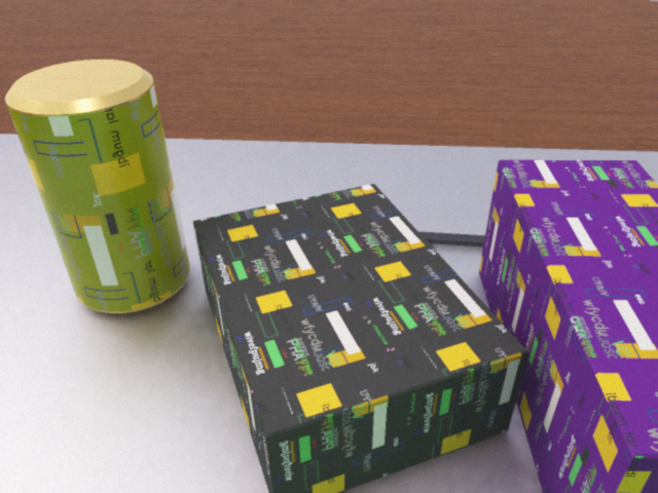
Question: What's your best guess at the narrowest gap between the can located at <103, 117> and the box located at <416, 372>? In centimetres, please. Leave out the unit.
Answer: 1.3

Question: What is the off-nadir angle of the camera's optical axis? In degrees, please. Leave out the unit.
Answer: 54

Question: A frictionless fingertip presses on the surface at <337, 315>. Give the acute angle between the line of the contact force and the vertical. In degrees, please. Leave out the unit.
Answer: 0

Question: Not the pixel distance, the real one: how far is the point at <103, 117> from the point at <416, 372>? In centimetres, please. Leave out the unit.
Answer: 17.1

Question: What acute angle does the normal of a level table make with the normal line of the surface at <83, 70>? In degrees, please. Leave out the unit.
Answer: 0

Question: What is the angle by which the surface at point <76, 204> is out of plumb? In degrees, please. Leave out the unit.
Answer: 0

